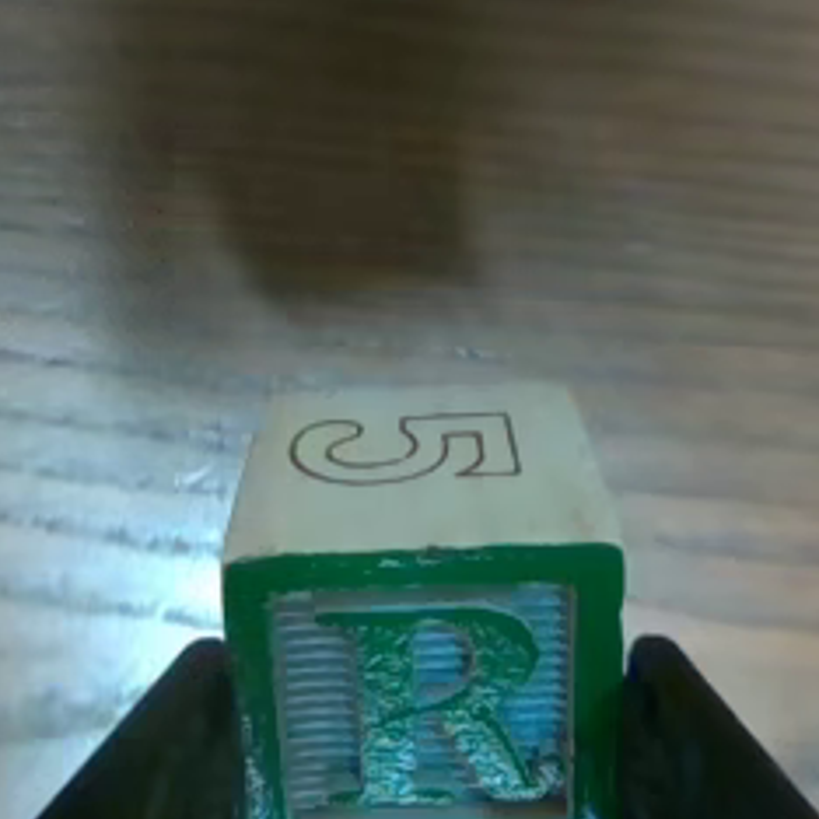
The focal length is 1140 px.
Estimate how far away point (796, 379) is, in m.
0.163
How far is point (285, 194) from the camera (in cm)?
15.1
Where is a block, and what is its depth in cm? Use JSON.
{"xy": [425, 551], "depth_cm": 8.4}
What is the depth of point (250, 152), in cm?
15.0
